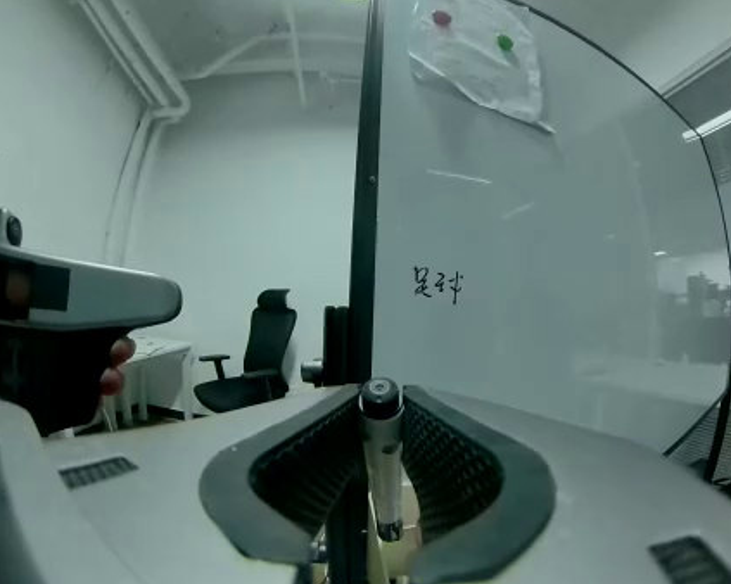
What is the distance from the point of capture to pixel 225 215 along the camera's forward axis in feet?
6.871

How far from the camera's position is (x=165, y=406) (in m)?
1.967

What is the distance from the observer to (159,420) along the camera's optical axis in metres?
1.953

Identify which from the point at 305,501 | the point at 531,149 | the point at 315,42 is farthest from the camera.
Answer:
the point at 315,42

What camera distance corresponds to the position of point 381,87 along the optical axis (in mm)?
223

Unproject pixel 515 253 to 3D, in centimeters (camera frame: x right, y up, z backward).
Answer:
(15.4, 3.8, -24.1)

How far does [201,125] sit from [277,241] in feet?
4.865

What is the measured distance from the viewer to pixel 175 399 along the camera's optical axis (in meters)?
1.977

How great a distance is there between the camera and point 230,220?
2.100 m

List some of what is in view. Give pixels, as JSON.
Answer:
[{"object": "grey whiteboard marker", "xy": [379, 495]}]

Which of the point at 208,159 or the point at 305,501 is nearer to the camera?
the point at 305,501

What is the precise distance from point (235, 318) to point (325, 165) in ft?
5.094

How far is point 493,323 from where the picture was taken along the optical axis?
0.773 feet

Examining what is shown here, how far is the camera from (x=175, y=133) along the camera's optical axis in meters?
2.025

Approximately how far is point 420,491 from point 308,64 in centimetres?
295.4

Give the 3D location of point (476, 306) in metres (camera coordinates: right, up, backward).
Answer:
(0.103, -0.015, -0.233)

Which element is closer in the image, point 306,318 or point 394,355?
point 394,355

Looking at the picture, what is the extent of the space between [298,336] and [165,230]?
154.8 cm
